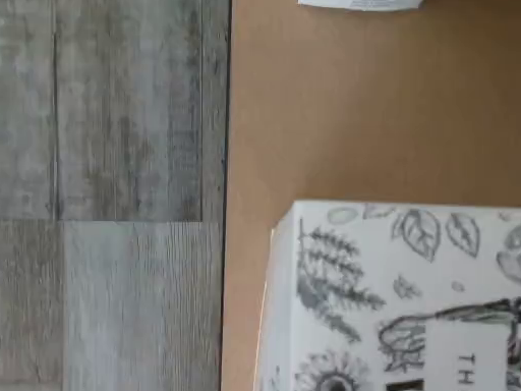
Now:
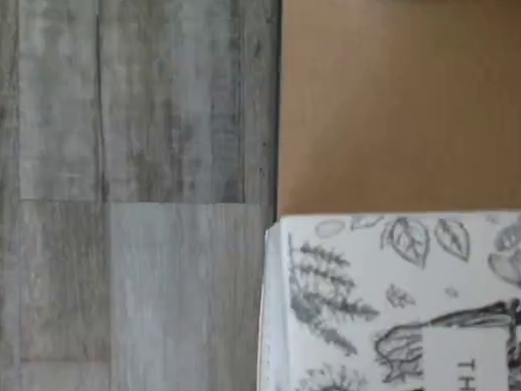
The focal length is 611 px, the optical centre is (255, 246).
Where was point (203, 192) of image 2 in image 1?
[160, 211]
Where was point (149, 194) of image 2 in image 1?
[104, 213]
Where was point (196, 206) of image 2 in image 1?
[153, 224]
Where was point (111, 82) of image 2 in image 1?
[67, 100]
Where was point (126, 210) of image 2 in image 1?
[81, 228]
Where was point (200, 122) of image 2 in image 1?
[158, 140]
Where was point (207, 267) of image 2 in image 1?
[163, 286]
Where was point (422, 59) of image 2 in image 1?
[371, 75]
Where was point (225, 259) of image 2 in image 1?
[182, 278]
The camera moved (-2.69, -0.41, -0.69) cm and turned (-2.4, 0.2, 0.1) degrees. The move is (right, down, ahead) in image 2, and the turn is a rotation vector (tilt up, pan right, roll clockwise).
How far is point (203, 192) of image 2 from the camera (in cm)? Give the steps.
Match in image 1: (160, 211)
Lens distortion: small
Corrected for the turn = (160, 211) rotated by (2.4, -0.2, -0.1) degrees = (157, 185)
Shift in x = 157 - 203 = -46 px
Pixels from centre = 157 - 255 = -98 px
Depth = (focal length * move right - pixels from centre * move ahead) / shift = (611 * (-2.69) - (-98) * (-0.69)) / (-46) = (-1643.59 - 67.62) / (-46) = -1711.21 / (-46) = 37.2 cm
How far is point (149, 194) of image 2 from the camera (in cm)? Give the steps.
Match in image 1: (104, 213)
Lens distortion: small
Corrected for the turn = (104, 213) rotated by (2.4, -0.2, -0.1) degrees = (101, 187)
Shift in x = 101 - 149 = -48 px
Pixels from centre = 101 - 255 = -154 px
Depth = (focal length * move right - pixels from centre * move ahead) / shift = (611 * (-2.69) - (-154) * (-0.69)) / (-48) = (-1643.59 - 106.26) / (-48) = -1749.85 / (-48) = 36.5 cm
